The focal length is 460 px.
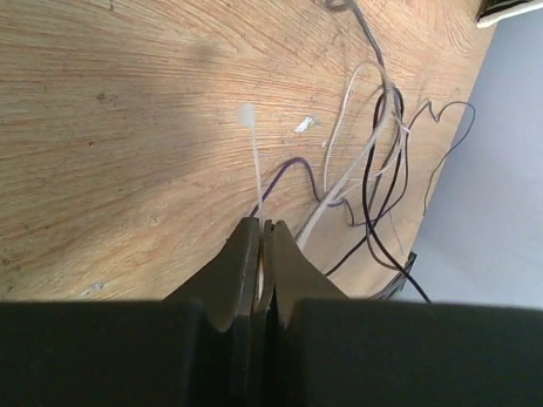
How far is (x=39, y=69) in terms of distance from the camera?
9.8 centimetres

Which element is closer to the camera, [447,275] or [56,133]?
[56,133]

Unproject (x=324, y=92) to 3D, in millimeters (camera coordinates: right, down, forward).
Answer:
(27, -57, 232)

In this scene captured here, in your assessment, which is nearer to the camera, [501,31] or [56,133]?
[56,133]

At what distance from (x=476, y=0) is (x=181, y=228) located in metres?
0.432

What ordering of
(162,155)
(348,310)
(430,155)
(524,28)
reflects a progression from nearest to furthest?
1. (348,310)
2. (162,155)
3. (430,155)
4. (524,28)

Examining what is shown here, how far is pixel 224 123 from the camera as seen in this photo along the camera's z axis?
16.7 centimetres

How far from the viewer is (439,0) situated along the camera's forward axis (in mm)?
344

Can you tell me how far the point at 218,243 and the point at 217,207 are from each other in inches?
0.80

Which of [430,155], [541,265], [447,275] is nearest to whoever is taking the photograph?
[430,155]

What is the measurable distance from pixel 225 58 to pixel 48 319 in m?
0.132

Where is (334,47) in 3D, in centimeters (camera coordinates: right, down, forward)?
(3.1, -7.7, 22.2)

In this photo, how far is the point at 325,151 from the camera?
26.6 centimetres

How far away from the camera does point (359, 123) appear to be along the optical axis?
29.7 cm

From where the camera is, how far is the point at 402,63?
327mm

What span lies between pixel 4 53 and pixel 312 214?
0.216 metres

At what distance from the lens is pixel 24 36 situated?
3.64 inches

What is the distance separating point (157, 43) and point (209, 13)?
0.023m

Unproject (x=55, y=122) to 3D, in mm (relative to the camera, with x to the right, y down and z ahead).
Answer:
(-52, -19, 107)

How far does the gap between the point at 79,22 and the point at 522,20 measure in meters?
0.741

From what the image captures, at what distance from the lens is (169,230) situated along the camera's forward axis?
165mm

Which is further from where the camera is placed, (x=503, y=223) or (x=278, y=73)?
(x=503, y=223)

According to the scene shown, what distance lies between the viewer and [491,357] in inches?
1.29
